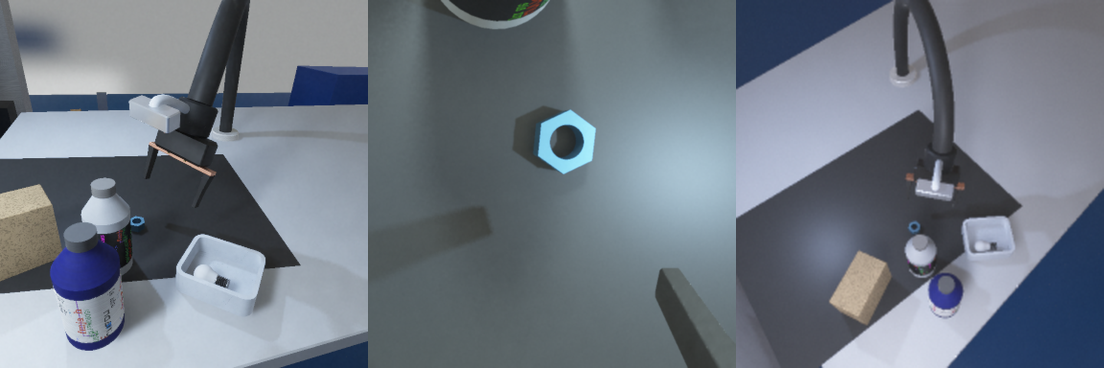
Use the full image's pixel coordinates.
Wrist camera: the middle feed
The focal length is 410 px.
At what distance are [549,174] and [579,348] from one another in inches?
3.76

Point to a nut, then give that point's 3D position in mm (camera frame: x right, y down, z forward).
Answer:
[581,145], at (13, -18, 199)

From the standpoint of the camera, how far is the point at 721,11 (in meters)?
0.21

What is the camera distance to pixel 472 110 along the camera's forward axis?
19.5 centimetres

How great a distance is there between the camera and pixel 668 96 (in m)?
0.21

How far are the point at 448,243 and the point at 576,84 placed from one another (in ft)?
0.33

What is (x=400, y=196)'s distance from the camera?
192mm

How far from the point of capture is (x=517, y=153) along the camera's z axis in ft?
0.66

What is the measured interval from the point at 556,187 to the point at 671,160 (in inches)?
2.42

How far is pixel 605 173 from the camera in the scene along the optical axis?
0.701ft

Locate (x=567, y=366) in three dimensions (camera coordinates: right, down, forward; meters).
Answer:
(0.008, 0.098, 0.224)

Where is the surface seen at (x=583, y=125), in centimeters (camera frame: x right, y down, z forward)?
(1.4, -2.7, 19.4)

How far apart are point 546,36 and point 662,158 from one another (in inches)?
3.35

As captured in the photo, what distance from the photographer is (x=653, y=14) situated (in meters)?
0.21

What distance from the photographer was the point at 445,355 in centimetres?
20.8
